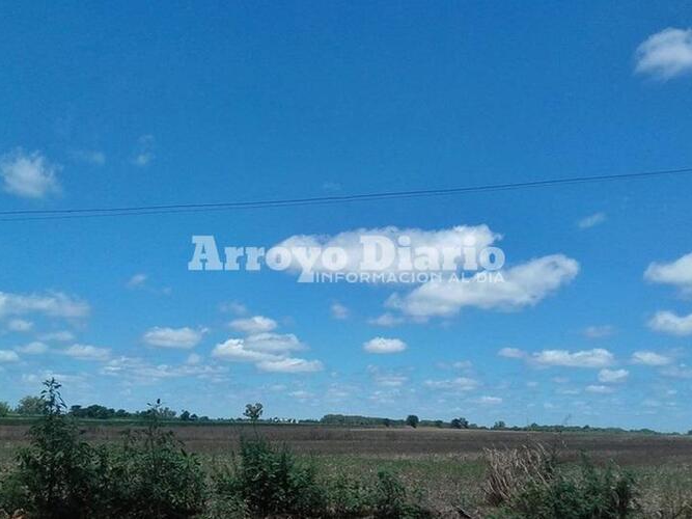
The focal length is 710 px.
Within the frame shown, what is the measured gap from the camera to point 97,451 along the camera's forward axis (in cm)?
1475

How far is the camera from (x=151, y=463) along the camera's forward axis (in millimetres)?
14417

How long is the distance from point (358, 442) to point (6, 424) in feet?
124

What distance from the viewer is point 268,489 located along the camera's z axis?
14.6 meters

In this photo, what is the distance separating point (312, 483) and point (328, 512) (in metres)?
0.68

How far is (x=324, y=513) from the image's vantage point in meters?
14.7

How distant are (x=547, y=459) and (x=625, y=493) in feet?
8.68

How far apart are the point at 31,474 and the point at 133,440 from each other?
6.57ft

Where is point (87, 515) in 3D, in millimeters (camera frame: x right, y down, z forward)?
(-5196, 5145, 14340)

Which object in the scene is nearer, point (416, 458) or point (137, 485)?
point (137, 485)

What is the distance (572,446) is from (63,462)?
4032 centimetres

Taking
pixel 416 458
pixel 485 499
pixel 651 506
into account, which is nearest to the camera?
pixel 651 506

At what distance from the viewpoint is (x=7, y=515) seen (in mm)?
14653

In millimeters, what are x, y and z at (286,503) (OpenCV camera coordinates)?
(-1214, 5017, 14634)

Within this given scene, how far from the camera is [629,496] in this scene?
496 inches

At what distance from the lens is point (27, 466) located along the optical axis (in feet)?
46.5

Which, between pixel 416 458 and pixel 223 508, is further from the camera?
pixel 416 458

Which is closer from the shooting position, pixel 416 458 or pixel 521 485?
pixel 521 485

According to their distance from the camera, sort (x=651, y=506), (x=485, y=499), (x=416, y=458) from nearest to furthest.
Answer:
(x=651, y=506)
(x=485, y=499)
(x=416, y=458)

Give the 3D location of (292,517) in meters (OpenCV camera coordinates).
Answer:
(-1.11, 5.30, 14.64)

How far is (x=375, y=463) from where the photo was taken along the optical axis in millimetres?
31155

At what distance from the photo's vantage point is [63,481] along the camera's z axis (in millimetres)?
14231

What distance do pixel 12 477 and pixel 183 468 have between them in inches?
136
